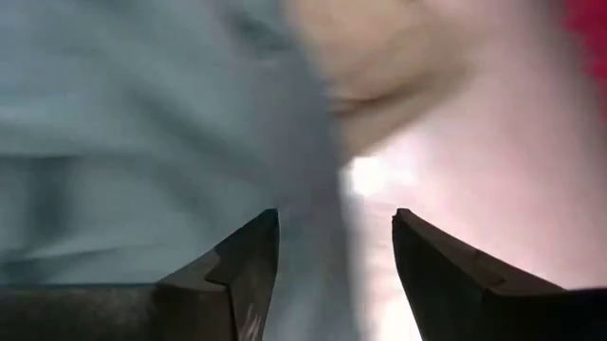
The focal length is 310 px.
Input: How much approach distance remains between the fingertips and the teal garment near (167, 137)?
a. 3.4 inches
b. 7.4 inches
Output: a. 3.4 inches
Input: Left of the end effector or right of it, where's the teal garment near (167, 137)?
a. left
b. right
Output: a. left
